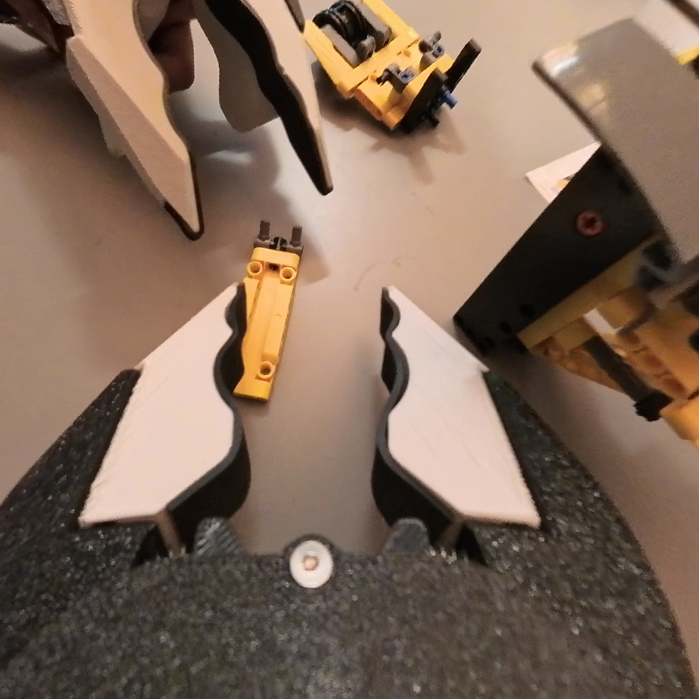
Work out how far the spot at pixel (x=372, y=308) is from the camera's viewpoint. Around 18.6 cm.
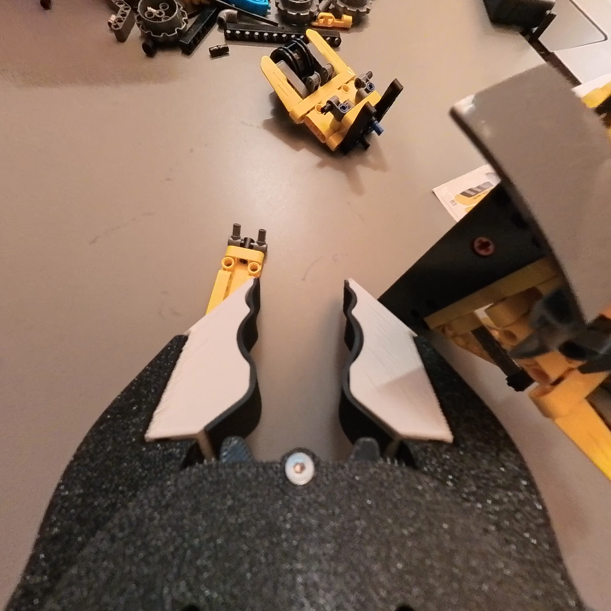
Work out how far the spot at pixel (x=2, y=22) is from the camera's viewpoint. Around 20.1 cm.
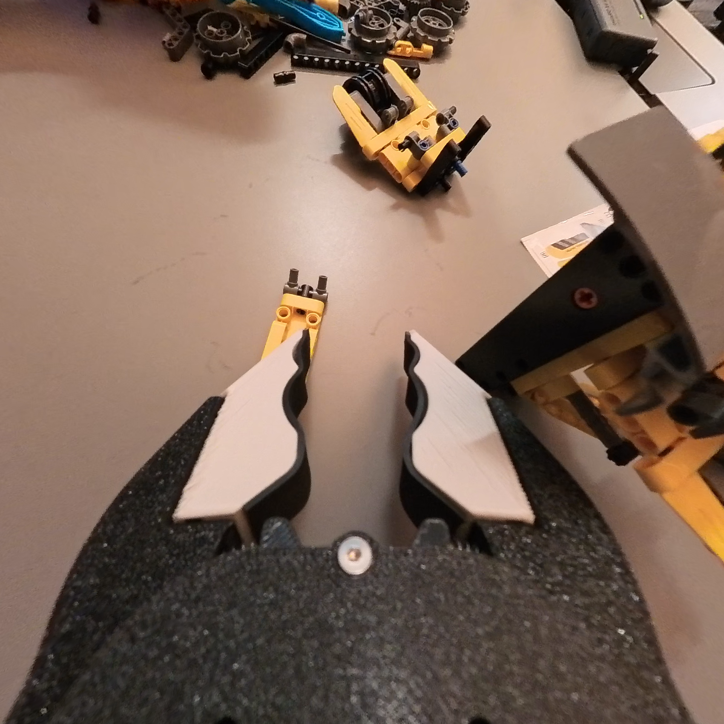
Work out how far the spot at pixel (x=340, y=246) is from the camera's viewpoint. Around 19.1 cm.
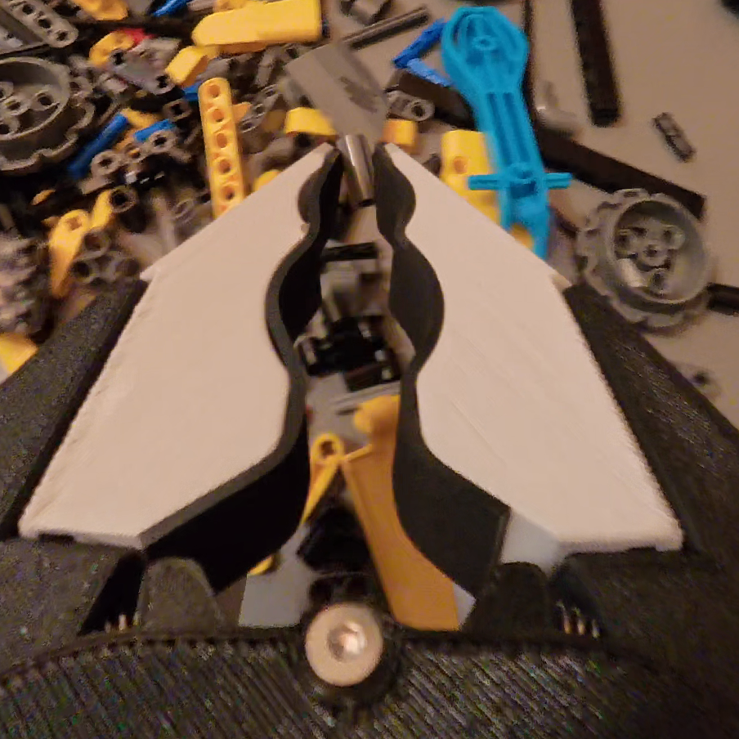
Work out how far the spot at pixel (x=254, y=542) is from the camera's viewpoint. Around 7.6 cm.
